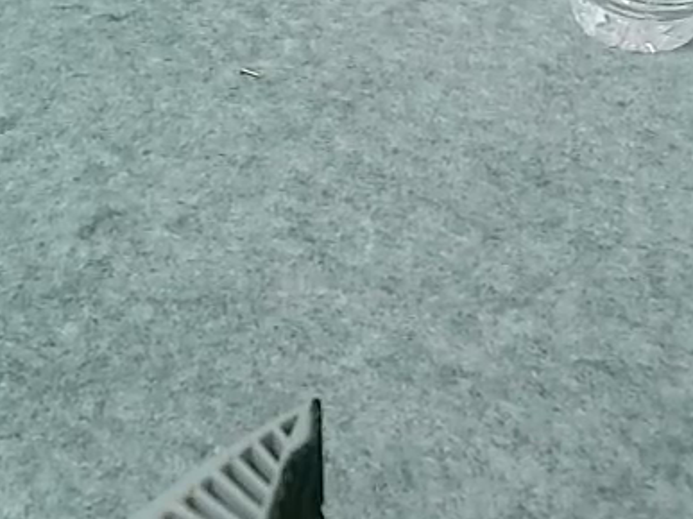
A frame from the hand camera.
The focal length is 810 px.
Seen from the camera, the surface at column 208, row 285 lies at a depth of 253mm.
The depth of the surface at column 333, row 119 is 313mm.
The surface at column 47, row 169 appears at a camera distance of 288mm.
